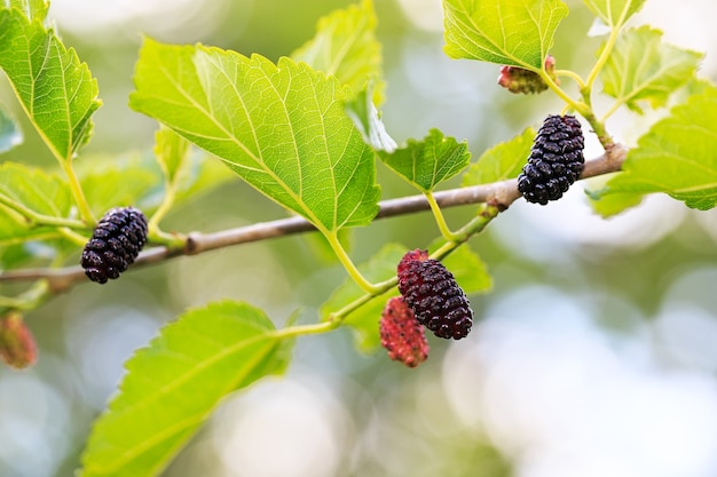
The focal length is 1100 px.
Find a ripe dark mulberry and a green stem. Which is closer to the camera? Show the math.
Ripe dark mulberry: at (553, 160), depth ≈ 23.3 cm
Green stem: at (78, 193), depth ≈ 27.7 cm
Depths: 23.3 < 27.7
Answer: ripe dark mulberry
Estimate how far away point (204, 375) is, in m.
0.313
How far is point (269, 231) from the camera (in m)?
0.299
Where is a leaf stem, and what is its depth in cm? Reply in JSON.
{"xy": [349, 263], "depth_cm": 25.9}
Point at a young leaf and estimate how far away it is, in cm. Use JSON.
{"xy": [266, 126], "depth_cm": 23.8}
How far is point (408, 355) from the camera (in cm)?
25.6
